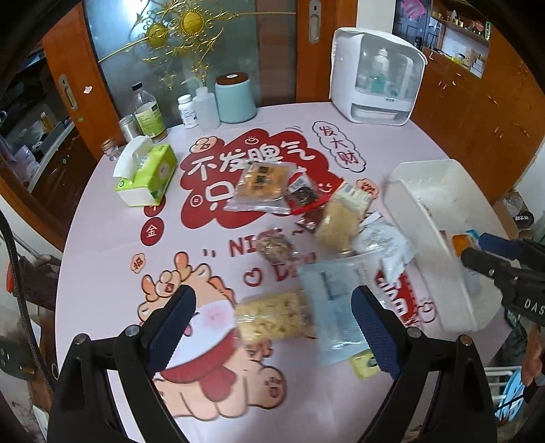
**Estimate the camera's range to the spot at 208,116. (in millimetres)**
Approximately 491 millimetres.

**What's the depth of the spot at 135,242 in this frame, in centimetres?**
The spot at 135,242 sits about 34.4 centimetres away.

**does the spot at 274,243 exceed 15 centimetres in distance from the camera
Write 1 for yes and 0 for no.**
1

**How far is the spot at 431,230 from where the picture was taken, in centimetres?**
The camera is 24.6 centimetres from the spot at 431,230.

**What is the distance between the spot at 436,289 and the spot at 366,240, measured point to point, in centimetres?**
Estimated: 15.5 centimetres.

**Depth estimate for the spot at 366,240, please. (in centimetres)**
Around 30.4 centimetres.

